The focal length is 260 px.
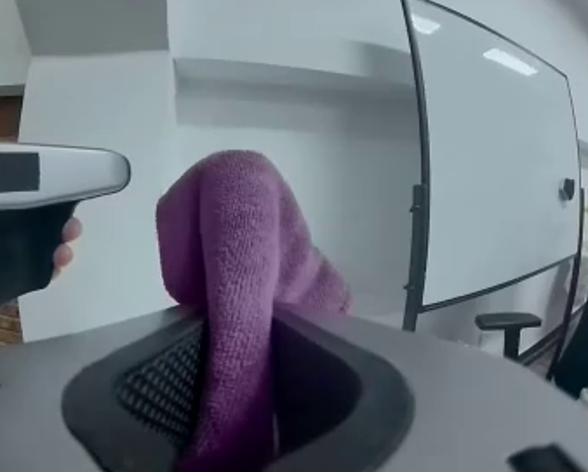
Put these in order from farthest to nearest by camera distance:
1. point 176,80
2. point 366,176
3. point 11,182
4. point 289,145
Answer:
point 366,176, point 289,145, point 176,80, point 11,182

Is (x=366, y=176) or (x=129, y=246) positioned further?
(x=366, y=176)

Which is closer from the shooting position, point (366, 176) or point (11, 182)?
point (11, 182)

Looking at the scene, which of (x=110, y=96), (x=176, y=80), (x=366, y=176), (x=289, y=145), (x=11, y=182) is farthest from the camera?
(x=366, y=176)

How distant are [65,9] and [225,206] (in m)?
0.72

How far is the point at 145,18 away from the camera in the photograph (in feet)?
1.33

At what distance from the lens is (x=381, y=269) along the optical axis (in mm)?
1010

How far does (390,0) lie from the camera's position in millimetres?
706

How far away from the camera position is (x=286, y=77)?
699 millimetres

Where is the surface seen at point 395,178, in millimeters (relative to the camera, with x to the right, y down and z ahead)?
(384, -201, 965)

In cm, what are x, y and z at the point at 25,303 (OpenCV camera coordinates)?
(-68.4, 22.8, 49.0)

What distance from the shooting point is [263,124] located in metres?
0.78

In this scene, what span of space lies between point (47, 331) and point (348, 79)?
44.52 inches

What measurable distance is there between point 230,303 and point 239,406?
0.04 meters

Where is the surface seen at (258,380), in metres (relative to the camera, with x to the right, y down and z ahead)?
(-0.011, 0.053, 0.094)

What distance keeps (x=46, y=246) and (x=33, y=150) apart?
0.07m

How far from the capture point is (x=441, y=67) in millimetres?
624

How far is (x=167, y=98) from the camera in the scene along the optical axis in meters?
0.52

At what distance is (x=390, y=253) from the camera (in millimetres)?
1011

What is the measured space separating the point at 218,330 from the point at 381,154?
964 millimetres

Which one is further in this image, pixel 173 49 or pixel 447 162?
pixel 447 162

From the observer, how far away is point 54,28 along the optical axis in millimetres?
337

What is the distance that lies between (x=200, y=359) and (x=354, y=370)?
0.06 metres
